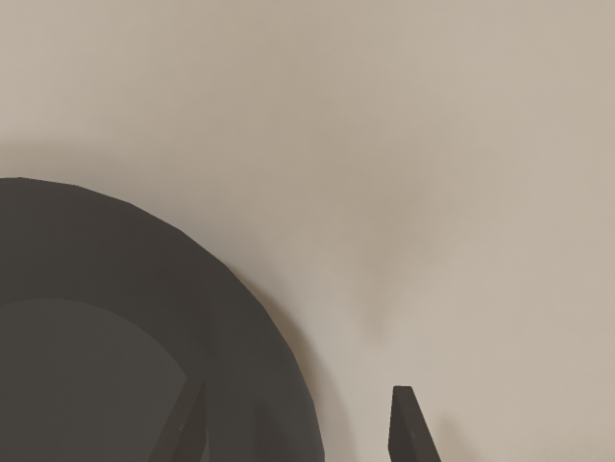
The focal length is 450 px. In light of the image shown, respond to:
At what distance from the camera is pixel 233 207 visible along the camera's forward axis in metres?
0.15

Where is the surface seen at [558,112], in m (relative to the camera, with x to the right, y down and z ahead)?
(0.078, -0.037, 0.140)

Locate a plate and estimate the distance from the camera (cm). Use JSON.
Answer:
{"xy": [132, 338], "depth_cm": 15.1}

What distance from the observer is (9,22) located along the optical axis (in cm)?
14.5

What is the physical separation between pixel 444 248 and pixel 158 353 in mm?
101

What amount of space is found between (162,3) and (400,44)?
0.249ft

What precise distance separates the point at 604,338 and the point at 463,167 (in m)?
0.07

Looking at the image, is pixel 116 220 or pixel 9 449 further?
pixel 9 449

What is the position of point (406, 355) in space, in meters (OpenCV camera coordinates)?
(0.033, 0.042, 0.151)

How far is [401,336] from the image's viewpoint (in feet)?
0.49

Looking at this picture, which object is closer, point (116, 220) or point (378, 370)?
point (116, 220)

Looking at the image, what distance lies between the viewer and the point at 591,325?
0.15m

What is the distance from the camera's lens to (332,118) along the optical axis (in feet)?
0.47

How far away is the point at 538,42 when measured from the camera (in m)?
0.14

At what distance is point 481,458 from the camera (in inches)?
6.07

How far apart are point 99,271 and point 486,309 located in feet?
0.41

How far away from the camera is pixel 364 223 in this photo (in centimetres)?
14.7
